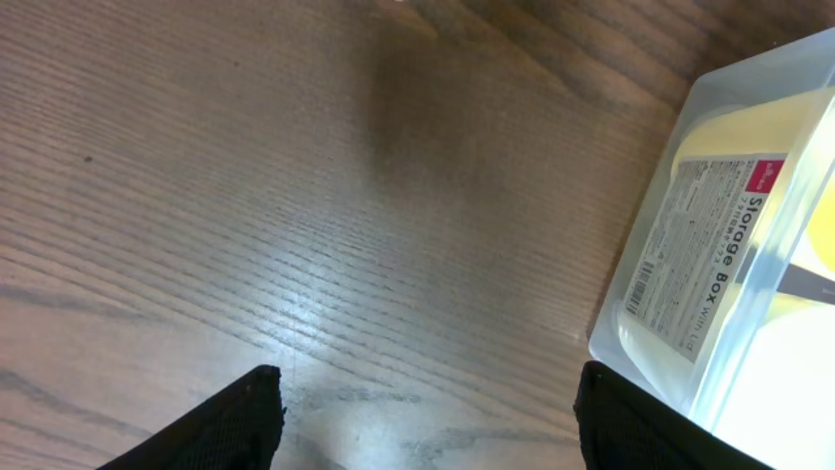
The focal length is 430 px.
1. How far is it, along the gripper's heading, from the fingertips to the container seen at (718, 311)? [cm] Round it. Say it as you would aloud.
five centimetres
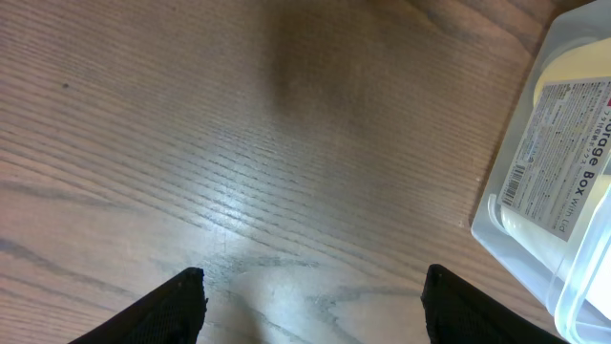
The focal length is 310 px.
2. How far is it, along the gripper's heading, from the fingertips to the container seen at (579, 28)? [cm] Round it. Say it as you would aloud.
fourteen centimetres
